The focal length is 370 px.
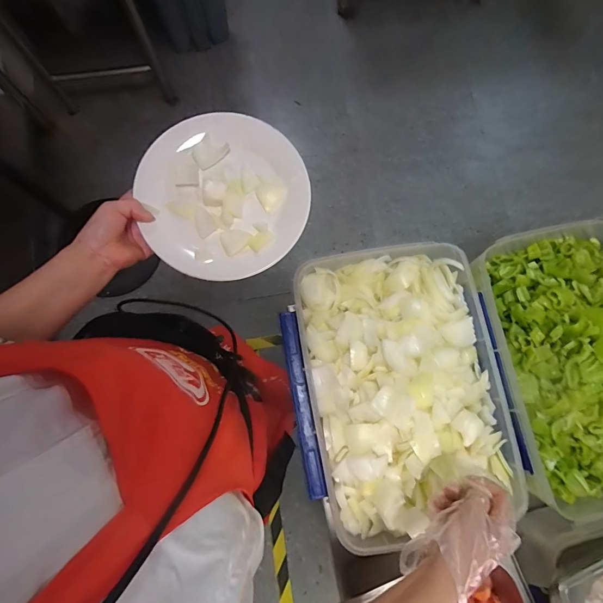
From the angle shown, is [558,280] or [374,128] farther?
[374,128]

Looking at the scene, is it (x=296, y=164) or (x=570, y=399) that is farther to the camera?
(x=570, y=399)

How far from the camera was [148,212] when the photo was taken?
0.499 meters

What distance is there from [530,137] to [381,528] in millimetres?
2123

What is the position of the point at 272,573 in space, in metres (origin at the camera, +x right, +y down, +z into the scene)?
(-0.115, 1.072, 1.443)

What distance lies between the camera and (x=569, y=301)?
1.928 ft

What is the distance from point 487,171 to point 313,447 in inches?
77.88

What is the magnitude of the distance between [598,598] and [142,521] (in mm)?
641

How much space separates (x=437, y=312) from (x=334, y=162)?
5.933 feet

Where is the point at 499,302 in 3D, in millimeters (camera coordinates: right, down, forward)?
(347, 2, 639)

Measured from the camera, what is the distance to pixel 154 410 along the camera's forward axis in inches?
12.04

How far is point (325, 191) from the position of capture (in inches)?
82.40

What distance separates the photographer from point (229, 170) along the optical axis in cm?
53.4

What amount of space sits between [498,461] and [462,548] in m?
0.230

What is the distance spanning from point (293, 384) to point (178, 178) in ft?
1.161

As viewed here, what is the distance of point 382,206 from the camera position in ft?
6.387

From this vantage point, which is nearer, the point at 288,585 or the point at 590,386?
the point at 590,386

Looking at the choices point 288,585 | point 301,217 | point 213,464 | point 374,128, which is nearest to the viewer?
point 213,464

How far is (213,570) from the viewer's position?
24.2 cm

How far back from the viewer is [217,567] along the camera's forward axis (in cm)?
24.5

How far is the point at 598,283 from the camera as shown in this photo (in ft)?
1.963

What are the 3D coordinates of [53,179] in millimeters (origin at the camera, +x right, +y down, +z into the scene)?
(-1311, -646, 1936)

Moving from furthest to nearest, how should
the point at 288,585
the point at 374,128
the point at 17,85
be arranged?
the point at 374,128 > the point at 17,85 > the point at 288,585
